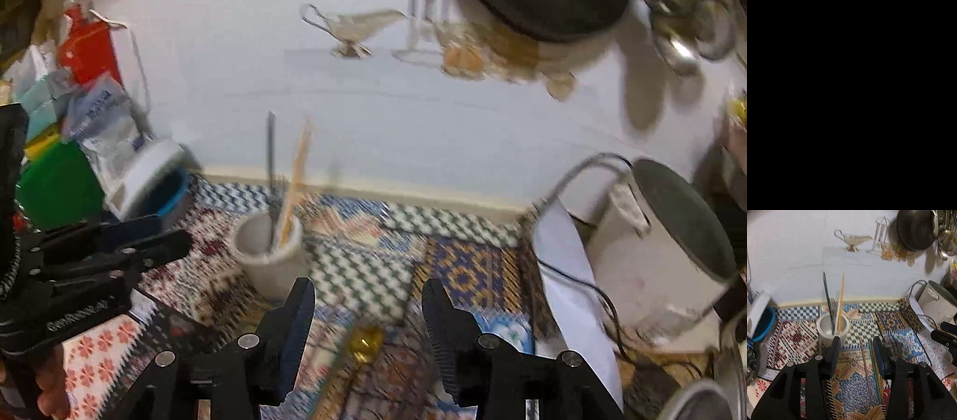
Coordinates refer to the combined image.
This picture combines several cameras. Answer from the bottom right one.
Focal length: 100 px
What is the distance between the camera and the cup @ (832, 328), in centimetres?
29.4 cm
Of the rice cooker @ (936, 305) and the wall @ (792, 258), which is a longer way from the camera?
the rice cooker
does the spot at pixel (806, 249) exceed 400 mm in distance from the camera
no
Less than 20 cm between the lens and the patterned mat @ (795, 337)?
no
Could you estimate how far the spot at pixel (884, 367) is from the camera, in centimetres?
7.0 cm
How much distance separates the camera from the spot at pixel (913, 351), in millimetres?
316 mm
